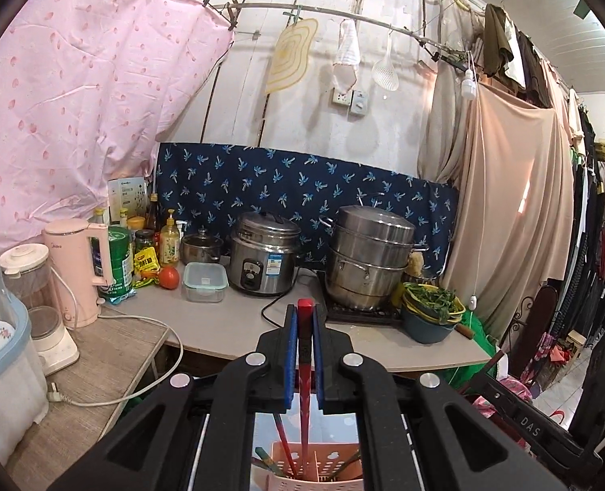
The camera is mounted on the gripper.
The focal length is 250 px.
[request] Find the distance between the spot at pixel x=387, y=330 and the camera.
[reply] Close to 79.2 cm.
[request] delta depth the spot at pixel x=426, y=233 vs the spot at pixel x=375, y=241?
[reply] Estimated 32.4 cm.
[request] The red chopstick seen at x=304, y=380 or the spot at pixel x=188, y=81: which one is nearer the camera?
[reply] Pretty sure it's the red chopstick seen at x=304, y=380.
[request] is the spot at pixel x=359, y=125 closer than 200 cm to the camera
[reply] yes
[request] How far back from the lens is the spot at pixel x=455, y=176?
[reply] 104.7 cm, roughly.
[request] Is it more than 200 cm from the camera to the spot at pixel x=400, y=200?
[reply] no
[request] Calculate the distance from the red chopstick seen at x=304, y=380 to the spot at pixel x=188, y=81.
[reply] Looks like 119.2 cm.
